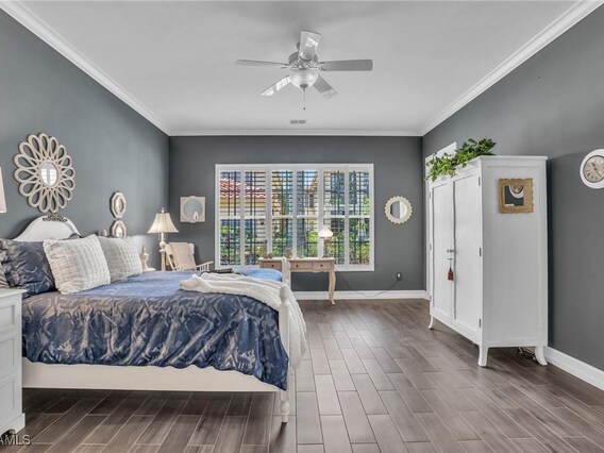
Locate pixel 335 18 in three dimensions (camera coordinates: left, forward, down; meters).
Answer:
(-0.27, 2.94, -1.69)

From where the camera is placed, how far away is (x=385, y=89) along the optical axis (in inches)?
174

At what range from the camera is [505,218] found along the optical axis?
10.8 ft

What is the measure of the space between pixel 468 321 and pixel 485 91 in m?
2.73

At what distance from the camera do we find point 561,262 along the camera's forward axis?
125 inches

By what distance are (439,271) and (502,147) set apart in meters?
1.56

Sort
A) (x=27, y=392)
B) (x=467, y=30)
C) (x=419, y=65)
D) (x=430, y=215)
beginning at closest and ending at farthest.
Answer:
(x=27, y=392)
(x=467, y=30)
(x=419, y=65)
(x=430, y=215)

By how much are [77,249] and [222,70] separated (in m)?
2.32

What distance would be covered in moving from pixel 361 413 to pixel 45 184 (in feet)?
10.2

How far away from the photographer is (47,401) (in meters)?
2.51

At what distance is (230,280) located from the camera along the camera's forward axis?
2.68 meters

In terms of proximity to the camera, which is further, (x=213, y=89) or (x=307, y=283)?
(x=307, y=283)

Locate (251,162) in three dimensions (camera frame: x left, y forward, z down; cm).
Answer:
(89, 631, -113)

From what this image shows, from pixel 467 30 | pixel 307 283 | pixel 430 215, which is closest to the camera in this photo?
pixel 467 30

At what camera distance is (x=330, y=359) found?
333cm

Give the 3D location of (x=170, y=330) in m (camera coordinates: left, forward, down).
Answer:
(0.85, 2.33, 0.67)

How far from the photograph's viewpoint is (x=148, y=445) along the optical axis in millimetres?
2017

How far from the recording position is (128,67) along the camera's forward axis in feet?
12.4

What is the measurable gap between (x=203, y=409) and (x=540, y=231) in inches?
125

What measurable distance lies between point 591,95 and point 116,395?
14.1 ft

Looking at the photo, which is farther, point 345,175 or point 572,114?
point 345,175

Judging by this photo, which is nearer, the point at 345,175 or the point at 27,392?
the point at 27,392

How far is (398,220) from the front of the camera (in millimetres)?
6392
